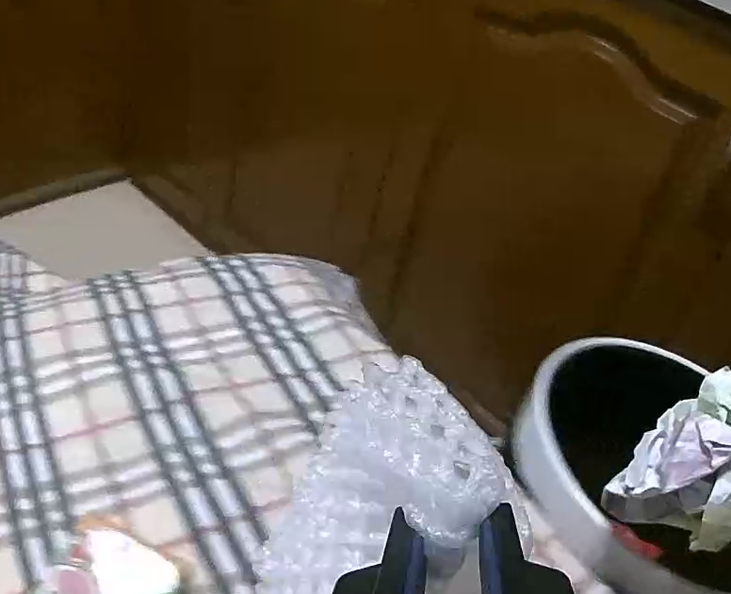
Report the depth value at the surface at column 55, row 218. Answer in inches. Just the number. 52
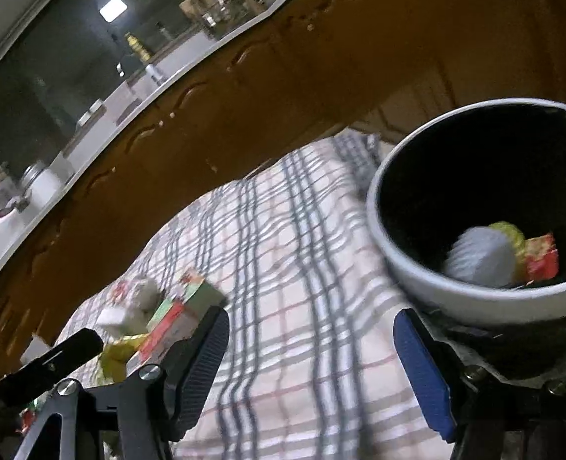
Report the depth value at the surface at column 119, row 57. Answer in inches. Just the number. 65
